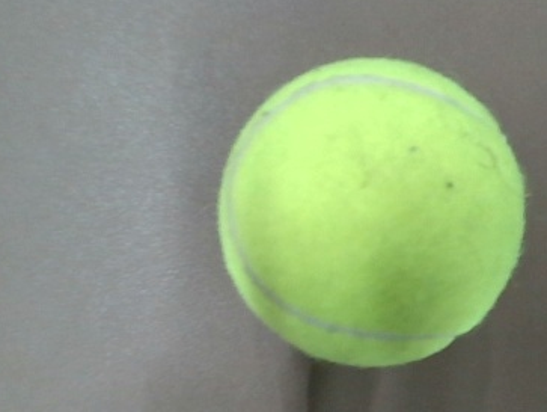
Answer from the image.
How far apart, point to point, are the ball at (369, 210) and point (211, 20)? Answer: approx. 0.078m
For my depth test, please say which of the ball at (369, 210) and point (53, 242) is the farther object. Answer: point (53, 242)
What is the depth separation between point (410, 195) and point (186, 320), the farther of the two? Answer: approx. 0.055m
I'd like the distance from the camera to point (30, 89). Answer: approx. 0.157m
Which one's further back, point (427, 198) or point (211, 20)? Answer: point (211, 20)
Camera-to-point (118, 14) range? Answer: approx. 0.157m
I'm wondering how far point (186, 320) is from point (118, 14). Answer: approx. 0.079m
